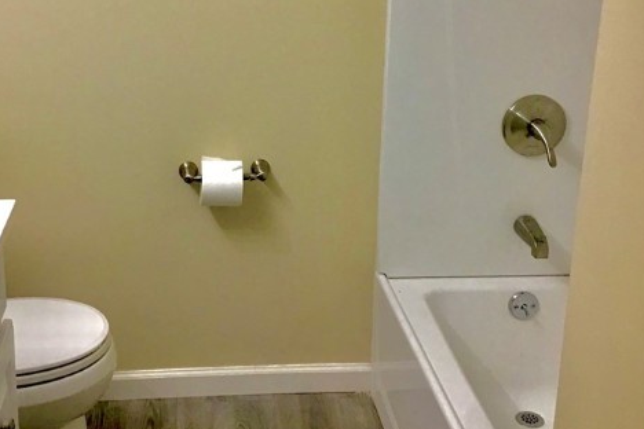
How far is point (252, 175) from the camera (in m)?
2.424
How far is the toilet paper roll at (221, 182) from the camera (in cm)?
242.9
